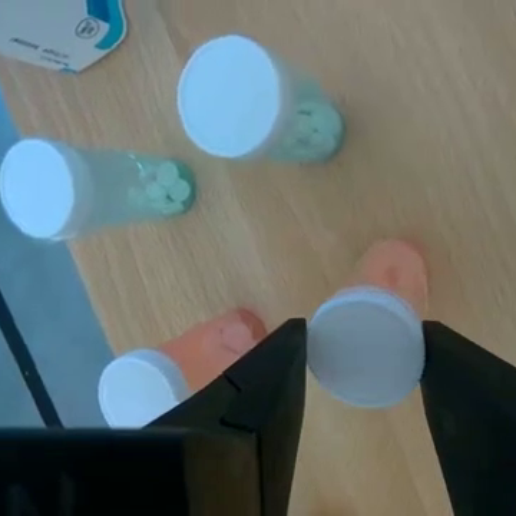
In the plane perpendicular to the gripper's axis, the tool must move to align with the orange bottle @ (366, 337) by 0.1cm left and 0.5cm up.
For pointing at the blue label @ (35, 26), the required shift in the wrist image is up.
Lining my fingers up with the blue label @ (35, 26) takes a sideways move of 10.3cm left.
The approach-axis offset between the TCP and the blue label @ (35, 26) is 6.7cm.
